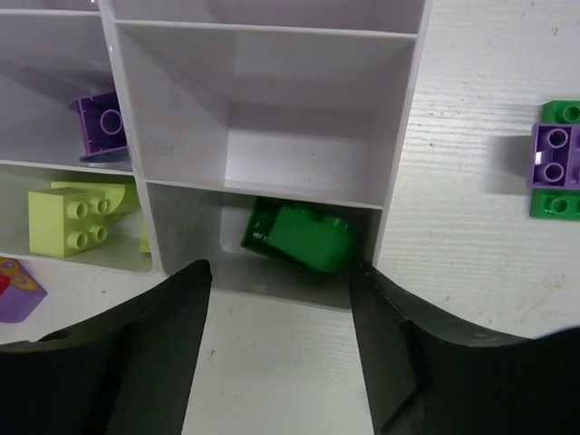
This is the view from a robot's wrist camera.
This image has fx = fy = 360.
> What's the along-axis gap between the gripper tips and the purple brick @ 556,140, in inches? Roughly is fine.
2 inches
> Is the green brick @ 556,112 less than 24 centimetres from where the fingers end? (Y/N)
Y
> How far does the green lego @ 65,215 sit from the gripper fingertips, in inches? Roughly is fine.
4 inches
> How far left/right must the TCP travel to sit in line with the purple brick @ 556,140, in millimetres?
Right: 135 millimetres
